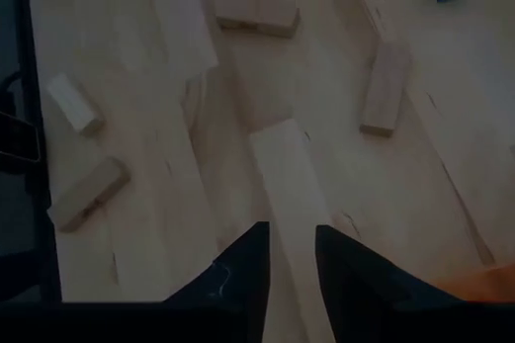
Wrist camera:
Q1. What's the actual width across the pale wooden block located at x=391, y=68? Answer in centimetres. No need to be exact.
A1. Roughly 3 cm.

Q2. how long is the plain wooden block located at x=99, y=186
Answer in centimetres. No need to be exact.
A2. Best guess, 8 cm.

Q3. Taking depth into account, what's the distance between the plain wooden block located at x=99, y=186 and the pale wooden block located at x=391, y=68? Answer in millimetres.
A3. Roughly 264 mm in a straight line.

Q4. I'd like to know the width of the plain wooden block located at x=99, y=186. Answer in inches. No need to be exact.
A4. Best guess: 1 in.

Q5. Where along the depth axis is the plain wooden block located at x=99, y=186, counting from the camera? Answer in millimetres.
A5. It's roughly 280 mm from the lens.

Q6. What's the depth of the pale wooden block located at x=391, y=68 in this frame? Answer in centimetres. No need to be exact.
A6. Approximately 25 cm.

